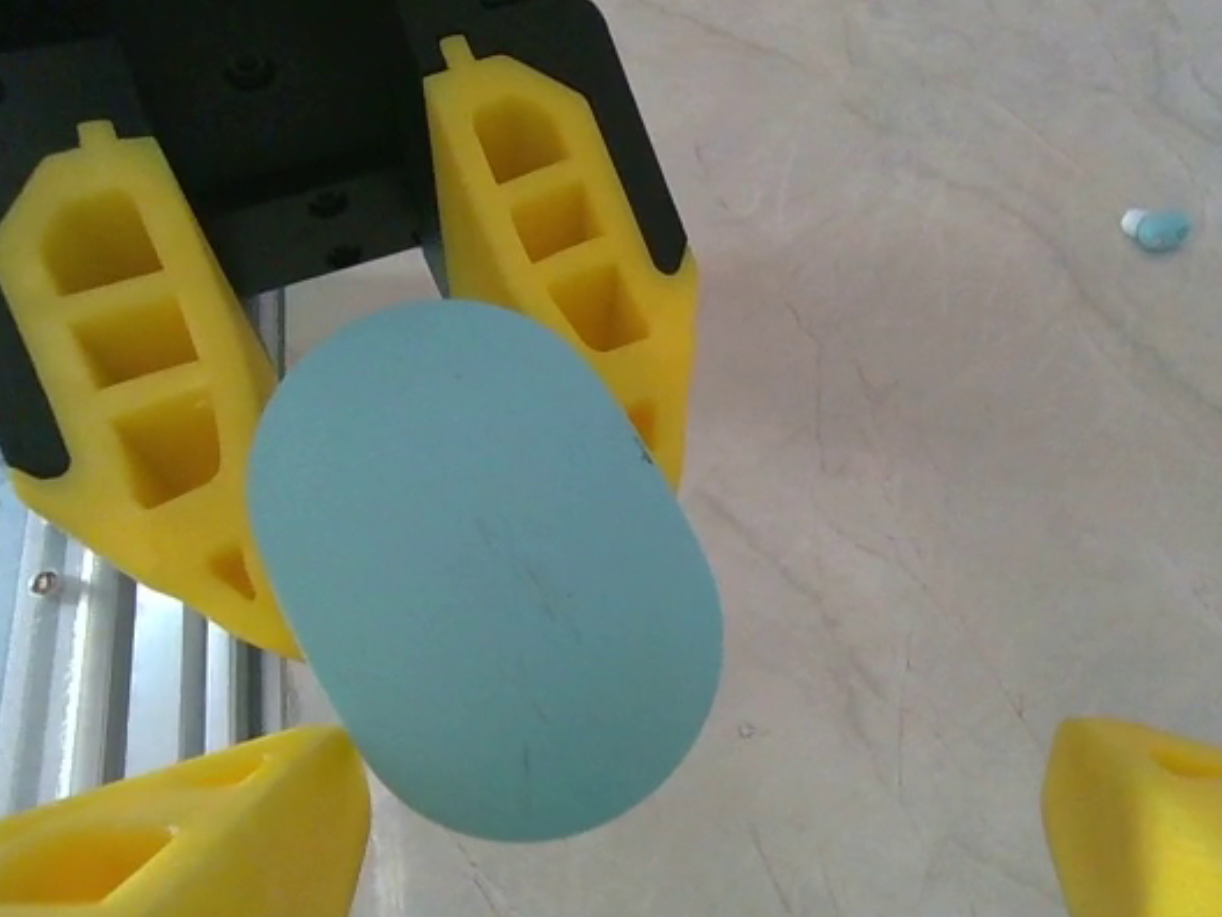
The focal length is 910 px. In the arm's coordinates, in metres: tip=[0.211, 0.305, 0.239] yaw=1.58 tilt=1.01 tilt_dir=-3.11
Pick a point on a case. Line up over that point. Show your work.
Case: at (482, 568)
Going straight down, the gripper lands at: (705, 772)
Error right in the picture ≈ -0.022 m
Error up in the picture ≈ 0.016 m
Picture right, in the arm's axes = (cos(yaw), sin(yaw)) = (cos(1.58), sin(1.58)) = (-0.009, 1.000)
Picture up, in the arm's axes = (-sin(yaw), cos(yaw)) = (-1.000, -0.009)
Move = error right × picture right + error up × picture up = -0.022 × (-0.009, 1.000) + 0.016 × (-1.000, -0.009) = (-0.016, -0.022) m
Target = tip + move = (0.211, 0.305) + (-0.016, -0.022) = (0.195, 0.283) m
Length of the move = √((-0.016)² + (-0.022)²) = 0.027 m
Lined up before moving (within 0.02 m)? 0.027 ≥ 0.02, so no
